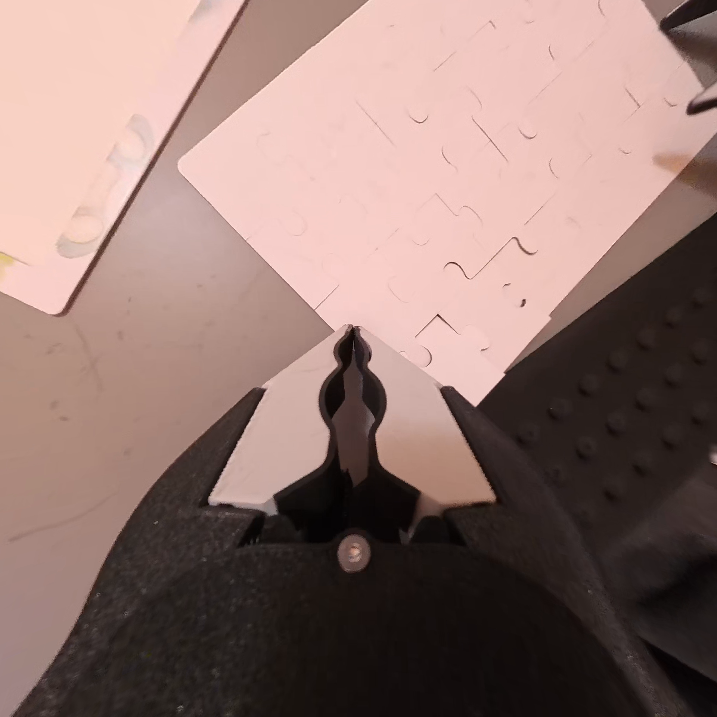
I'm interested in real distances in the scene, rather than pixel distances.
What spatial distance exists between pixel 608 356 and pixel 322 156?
0.603 ft

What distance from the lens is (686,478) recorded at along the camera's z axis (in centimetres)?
15.7

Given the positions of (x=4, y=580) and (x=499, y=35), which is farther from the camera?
(x=499, y=35)

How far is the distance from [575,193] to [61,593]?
13.25 inches

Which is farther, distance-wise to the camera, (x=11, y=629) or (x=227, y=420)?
(x=11, y=629)

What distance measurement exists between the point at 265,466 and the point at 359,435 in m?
0.093

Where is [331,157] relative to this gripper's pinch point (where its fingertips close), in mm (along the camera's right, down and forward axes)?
(-14, -89, 3)

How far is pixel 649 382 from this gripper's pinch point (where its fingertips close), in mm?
158

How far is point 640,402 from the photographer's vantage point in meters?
0.159

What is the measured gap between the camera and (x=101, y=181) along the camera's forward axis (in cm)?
13.8

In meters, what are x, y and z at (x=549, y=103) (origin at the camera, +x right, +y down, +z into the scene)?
(0.111, -0.148, 0.175)

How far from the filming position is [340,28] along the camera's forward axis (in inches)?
6.11

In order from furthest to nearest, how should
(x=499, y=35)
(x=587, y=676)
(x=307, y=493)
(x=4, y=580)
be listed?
(x=499, y=35) > (x=4, y=580) > (x=307, y=493) > (x=587, y=676)

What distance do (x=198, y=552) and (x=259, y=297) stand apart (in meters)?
0.118

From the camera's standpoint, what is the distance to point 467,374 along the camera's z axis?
0.554 ft

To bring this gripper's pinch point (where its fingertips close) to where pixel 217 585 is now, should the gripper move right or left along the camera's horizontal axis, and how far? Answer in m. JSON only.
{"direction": "left", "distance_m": 0.022}

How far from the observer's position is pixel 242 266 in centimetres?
14.9

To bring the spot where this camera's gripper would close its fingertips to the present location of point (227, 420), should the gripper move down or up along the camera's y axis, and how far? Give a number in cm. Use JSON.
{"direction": "down", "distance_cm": 3.1}

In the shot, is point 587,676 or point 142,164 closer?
point 587,676

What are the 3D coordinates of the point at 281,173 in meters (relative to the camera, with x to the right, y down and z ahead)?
(-0.039, -0.093, 0.151)

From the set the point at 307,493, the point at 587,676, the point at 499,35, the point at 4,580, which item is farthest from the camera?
the point at 499,35

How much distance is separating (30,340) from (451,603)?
0.621ft

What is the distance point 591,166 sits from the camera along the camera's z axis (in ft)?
0.590

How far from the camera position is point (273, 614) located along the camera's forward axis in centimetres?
4.5

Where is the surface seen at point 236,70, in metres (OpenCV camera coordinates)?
(-0.060, -0.141, 0.147)

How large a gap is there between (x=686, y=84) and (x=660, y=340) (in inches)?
6.70

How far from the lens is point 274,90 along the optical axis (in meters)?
0.150
